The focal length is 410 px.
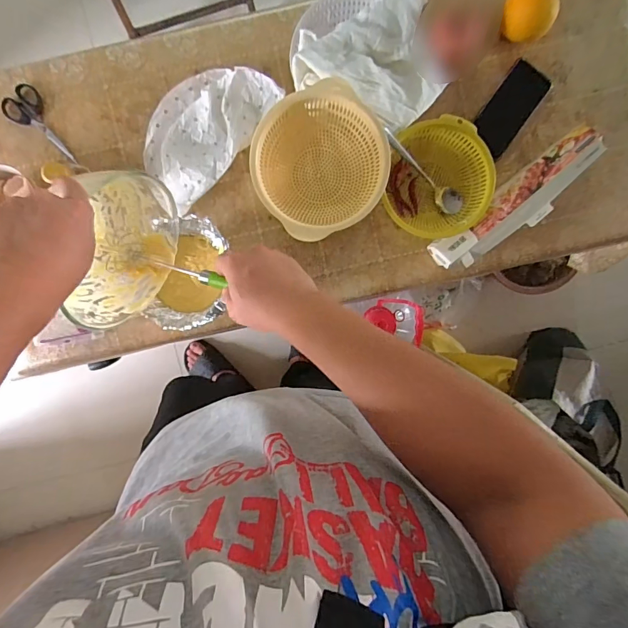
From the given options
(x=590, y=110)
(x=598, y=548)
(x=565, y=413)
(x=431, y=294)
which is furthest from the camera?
(x=431, y=294)

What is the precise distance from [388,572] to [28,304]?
1.018ft

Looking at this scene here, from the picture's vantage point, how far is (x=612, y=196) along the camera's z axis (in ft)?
2.44

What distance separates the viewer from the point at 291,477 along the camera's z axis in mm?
280

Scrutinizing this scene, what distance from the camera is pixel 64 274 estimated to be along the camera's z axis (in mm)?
351

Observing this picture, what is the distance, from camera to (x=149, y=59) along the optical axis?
2.285 ft

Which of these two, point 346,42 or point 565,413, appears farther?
point 565,413

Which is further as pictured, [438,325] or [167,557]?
[438,325]

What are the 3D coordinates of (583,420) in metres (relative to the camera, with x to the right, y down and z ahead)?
(0.632, 0.248, 0.958)

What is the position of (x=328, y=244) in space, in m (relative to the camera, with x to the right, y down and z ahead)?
(0.027, -0.126, 0.740)

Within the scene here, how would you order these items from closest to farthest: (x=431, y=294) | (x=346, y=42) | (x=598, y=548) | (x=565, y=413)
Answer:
(x=598, y=548) → (x=346, y=42) → (x=565, y=413) → (x=431, y=294)

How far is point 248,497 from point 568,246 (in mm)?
746

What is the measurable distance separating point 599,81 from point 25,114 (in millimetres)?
1005

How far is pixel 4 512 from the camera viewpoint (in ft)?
4.77

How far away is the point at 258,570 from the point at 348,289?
0.56 meters

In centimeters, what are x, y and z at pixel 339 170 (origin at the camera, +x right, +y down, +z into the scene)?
(4.5, -24.9, 71.0)

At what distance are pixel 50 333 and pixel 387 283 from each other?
610 millimetres

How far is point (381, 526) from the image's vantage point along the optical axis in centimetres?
26.1

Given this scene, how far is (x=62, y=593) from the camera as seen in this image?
22.1 centimetres

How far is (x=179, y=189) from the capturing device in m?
0.70

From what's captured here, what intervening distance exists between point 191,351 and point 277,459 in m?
0.99

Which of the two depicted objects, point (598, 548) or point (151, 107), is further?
point (151, 107)

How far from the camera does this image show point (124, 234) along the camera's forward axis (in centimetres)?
58.5
